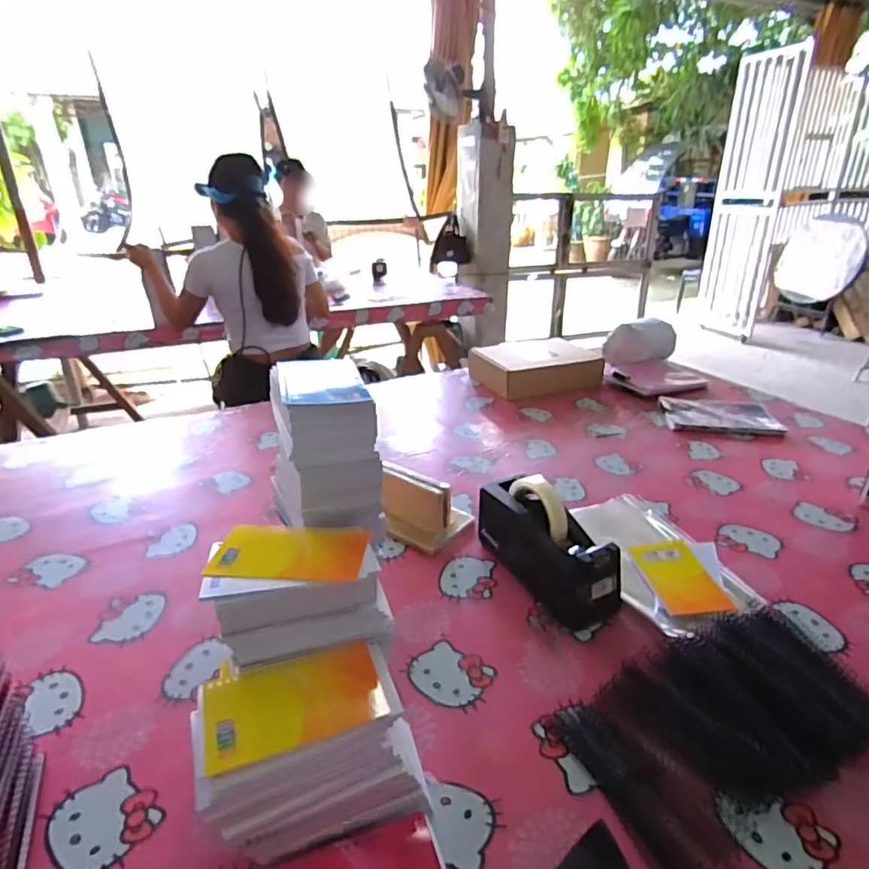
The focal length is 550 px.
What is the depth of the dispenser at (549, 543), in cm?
68.4
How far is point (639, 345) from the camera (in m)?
1.45
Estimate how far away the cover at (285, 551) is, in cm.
48.8
